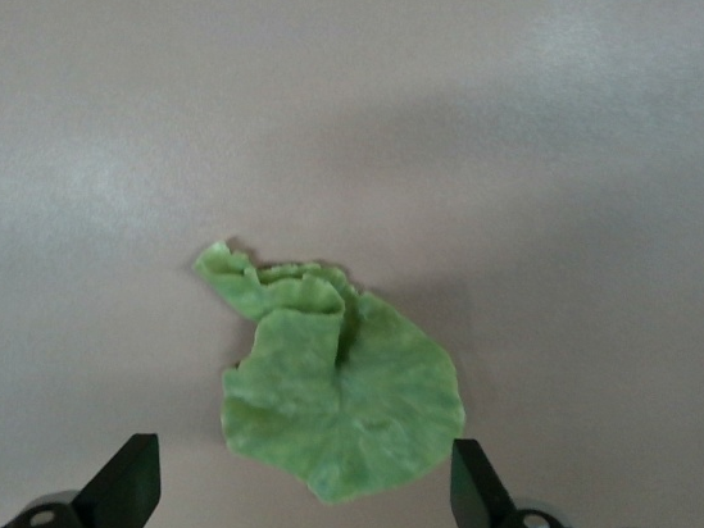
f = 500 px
Measured from the camera, the spot at 244,187 is 21.8 cm away.
Measured from the camera, the spot at 454,66 is 21.5 cm away.
Measured from the camera, the spot at 364,21 is 20.9 cm away.
Measured from the camera, the spot at 378,467 is 24.5 cm away.
Measured from the camera, the spot at 340,306 is 21.2 cm away.
Measured from the camera, the spot at 645,55 is 22.0 cm away.
